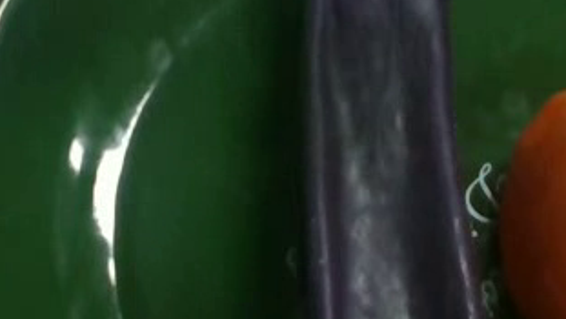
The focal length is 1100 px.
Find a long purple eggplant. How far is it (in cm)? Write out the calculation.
Location: (392, 268)
Opposite edges: (308, 175), (455, 164)
Size in pixels = √((455 − 308)² + (175 − 164)²) = 147 px
Actual size ≈ 2.5 cm
Distance = focal length × actual size ÷ size in pixels = 1100 × 2.5 ÷ 147 = 18.7 cm
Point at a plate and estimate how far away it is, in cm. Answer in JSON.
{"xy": [111, 214], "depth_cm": 24.4}
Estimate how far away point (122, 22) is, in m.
0.251
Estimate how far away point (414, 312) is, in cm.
17.8
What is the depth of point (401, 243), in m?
0.183
